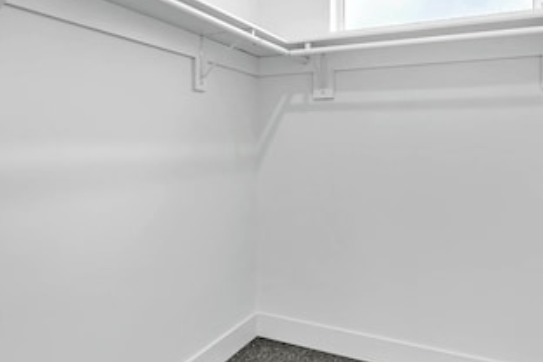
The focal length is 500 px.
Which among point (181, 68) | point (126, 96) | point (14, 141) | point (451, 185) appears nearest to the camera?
point (14, 141)

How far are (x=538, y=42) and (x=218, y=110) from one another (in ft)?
4.50

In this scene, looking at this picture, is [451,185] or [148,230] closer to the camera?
[148,230]

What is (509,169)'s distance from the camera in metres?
2.38

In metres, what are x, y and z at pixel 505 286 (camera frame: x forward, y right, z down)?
(2.43, 0.97, 0.44)

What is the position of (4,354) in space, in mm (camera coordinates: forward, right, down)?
(1288, -726, 470)

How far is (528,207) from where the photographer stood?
237 centimetres

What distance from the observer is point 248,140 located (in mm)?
2665

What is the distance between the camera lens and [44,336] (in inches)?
55.8

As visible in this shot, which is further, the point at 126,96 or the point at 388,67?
the point at 388,67

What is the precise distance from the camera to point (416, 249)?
2.54 metres

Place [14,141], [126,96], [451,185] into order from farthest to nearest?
[451,185] > [126,96] > [14,141]

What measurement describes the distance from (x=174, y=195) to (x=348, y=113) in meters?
1.03

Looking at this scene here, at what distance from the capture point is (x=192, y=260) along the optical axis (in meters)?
2.18

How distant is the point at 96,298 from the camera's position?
1617 millimetres

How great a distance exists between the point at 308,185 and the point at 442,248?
67 centimetres

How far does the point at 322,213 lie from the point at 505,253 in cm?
80

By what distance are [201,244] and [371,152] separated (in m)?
0.95

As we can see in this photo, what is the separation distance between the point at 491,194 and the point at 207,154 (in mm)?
1253

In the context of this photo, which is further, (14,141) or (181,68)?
(181,68)

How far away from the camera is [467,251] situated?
8.08ft

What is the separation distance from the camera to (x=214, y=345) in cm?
238

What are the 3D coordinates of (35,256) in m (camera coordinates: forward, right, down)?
(1.36, -0.68, 0.22)
